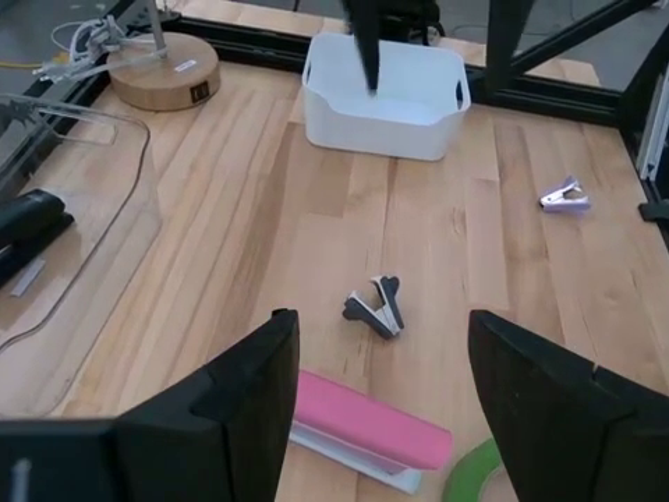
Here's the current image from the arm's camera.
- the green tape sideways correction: right: 8.4 centimetres
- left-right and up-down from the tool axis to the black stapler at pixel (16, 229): left: 30.4 centimetres and down: 5.8 centimetres
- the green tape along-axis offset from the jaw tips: 16.1 centimetres
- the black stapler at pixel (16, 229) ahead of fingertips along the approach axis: 28.2 centimetres
